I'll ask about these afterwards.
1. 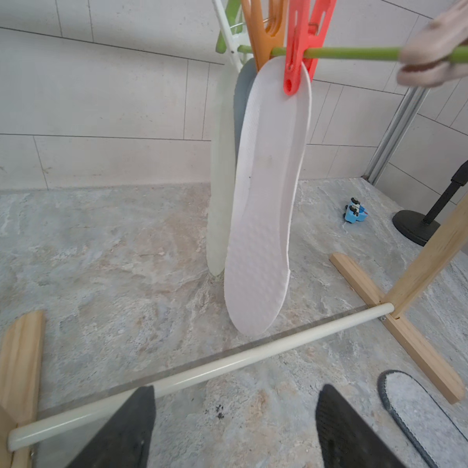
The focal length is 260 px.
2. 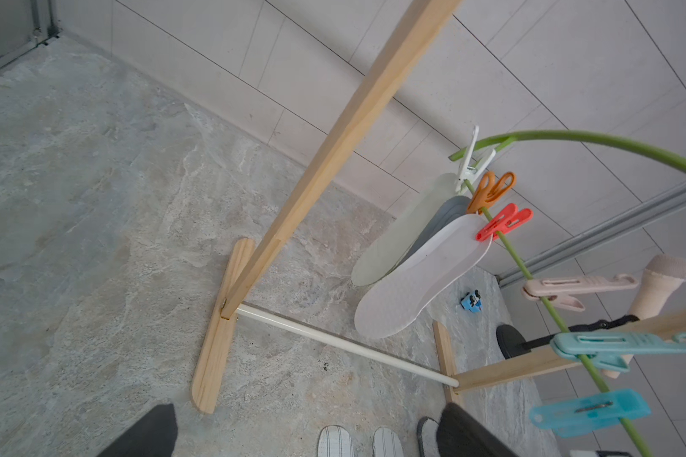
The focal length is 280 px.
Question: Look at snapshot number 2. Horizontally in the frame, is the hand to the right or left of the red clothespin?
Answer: left

